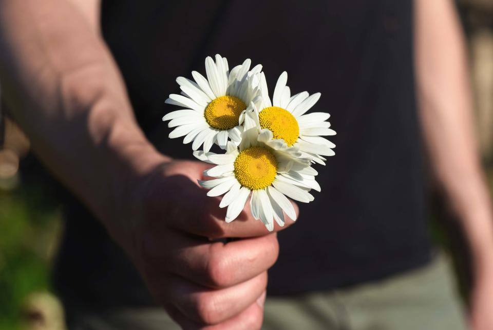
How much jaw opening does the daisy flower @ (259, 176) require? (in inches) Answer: 2.8in
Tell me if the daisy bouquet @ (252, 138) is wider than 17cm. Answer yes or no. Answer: No
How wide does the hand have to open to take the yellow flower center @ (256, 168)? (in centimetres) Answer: 2.4cm
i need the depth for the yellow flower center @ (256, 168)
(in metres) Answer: 0.402m
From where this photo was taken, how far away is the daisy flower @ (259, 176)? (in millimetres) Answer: 402mm
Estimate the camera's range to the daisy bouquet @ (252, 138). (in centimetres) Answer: 40.2cm
